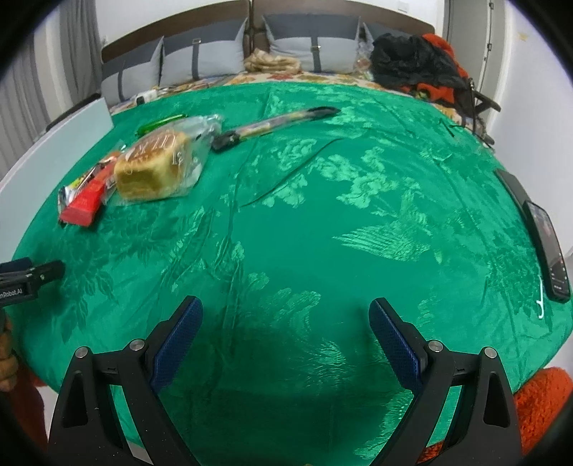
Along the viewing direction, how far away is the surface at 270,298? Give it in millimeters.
around 134 millimeters

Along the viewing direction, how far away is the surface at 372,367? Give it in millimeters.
around 103 millimeters

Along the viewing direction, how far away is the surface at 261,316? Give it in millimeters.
around 126 millimeters

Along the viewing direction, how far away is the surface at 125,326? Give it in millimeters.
around 117 millimeters

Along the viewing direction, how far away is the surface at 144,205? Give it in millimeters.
around 193 millimeters

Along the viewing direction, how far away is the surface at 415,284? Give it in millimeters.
around 135 millimeters

